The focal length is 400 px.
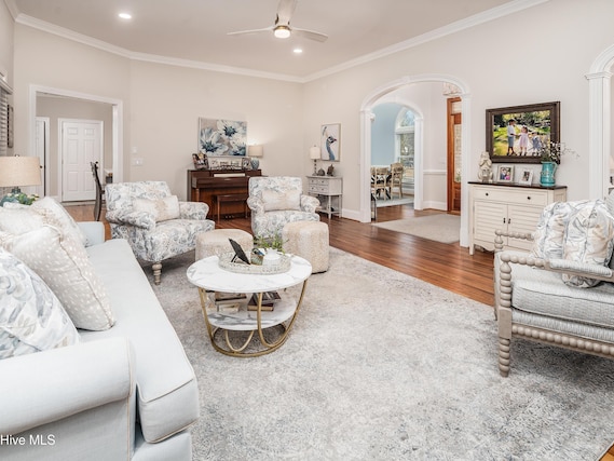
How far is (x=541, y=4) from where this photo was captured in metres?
4.38

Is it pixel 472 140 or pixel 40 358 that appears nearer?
pixel 40 358

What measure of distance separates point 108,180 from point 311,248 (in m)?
6.60

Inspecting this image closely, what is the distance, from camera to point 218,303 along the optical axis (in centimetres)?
240

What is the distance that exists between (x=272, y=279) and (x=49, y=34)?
530 centimetres

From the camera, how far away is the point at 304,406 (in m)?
1.83

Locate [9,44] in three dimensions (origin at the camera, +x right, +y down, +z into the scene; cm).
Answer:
(-355, -221, 468)

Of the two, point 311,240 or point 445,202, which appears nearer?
point 311,240

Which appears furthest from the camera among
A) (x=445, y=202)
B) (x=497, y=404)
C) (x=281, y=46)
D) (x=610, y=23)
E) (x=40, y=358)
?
(x=445, y=202)

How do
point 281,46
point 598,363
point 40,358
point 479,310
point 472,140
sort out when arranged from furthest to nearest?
point 281,46
point 472,140
point 479,310
point 598,363
point 40,358

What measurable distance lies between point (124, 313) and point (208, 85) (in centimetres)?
665

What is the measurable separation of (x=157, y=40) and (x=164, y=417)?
615 centimetres

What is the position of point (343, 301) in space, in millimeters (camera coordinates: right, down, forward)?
(296, 577, 3219)

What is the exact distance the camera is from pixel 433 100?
8.97 meters

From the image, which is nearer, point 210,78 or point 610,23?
point 610,23

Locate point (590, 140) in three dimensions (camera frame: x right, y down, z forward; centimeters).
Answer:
(289, -91, 408)

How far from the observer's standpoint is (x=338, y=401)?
1.88m

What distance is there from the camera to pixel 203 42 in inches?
238

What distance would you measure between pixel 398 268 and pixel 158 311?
2.99 meters

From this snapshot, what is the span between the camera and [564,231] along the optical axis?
2.16 metres

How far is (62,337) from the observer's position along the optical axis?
1.12m

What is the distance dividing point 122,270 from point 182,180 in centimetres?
535

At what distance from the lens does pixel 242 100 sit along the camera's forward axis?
7.86 metres
